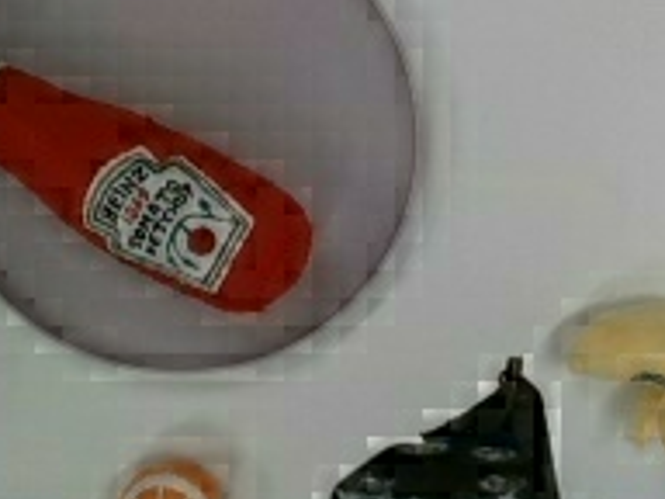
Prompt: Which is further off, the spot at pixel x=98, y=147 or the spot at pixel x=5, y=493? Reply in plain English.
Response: I'd go with the spot at pixel x=5, y=493.

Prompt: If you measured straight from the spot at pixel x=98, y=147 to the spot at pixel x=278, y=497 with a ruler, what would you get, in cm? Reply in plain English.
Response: They're about 21.1 cm apart.

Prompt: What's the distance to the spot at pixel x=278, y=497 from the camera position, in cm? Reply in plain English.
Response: The spot at pixel x=278, y=497 sits about 59.4 cm away.

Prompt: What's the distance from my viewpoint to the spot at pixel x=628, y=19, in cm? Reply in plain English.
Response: I'd say 57.1 cm.

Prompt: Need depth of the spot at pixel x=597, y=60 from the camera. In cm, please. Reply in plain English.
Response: It's about 57.3 cm away.

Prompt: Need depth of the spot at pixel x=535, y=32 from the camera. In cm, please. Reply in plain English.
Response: About 57.9 cm from the camera.

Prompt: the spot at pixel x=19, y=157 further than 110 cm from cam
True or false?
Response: false

